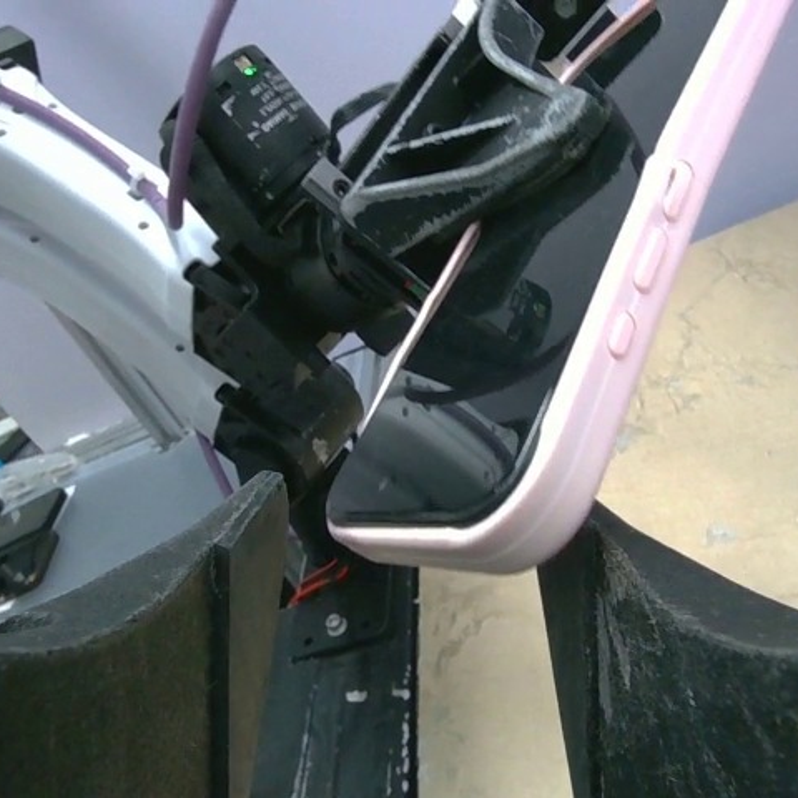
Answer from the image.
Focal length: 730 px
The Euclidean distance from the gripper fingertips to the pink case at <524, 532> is 5.3 centimetres.
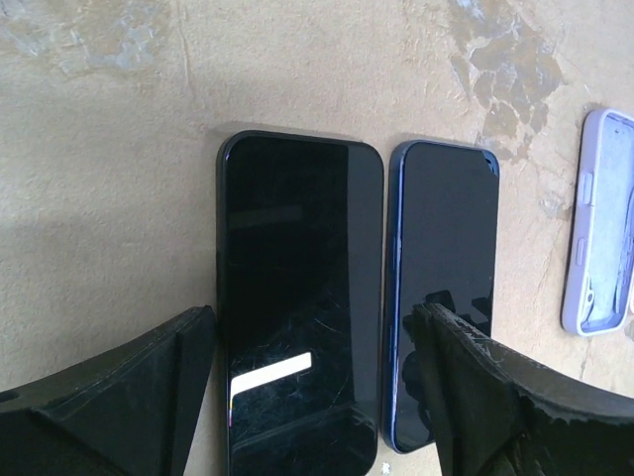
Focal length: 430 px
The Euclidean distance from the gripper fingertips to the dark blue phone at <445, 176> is 9.6 centimetres.
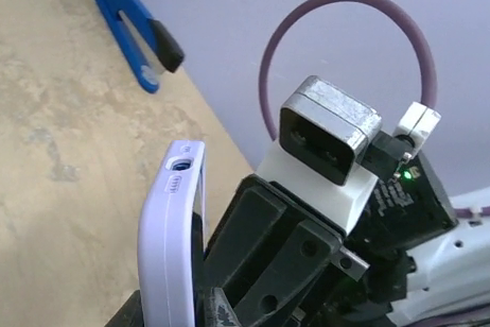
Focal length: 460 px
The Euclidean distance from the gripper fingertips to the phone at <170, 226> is 5.3 centimetres.
